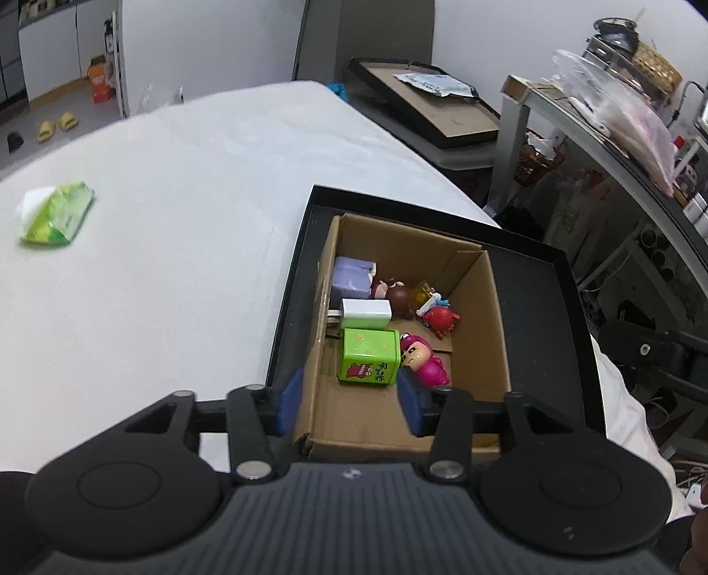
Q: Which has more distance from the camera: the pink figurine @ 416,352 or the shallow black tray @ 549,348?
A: the shallow black tray
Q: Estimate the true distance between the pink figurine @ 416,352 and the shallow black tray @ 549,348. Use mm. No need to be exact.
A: 217 mm
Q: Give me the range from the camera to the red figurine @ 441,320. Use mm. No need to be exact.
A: 314 mm
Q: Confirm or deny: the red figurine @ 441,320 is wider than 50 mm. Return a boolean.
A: false
